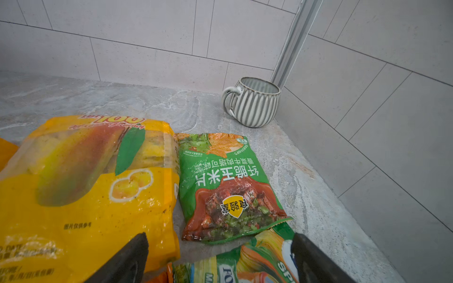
The gripper-frame move from the fingertips to the yellow-orange mango packet @ (81, 186) is 10.9 centimetres to the left, 0.7 centimetres up and 4.2 centimetres forward.
The grey striped mug @ (252, 102) is located 25.3 centimetres from the end effector's fingertips.
The green packet @ (225, 186) is positioned to the gripper's right.
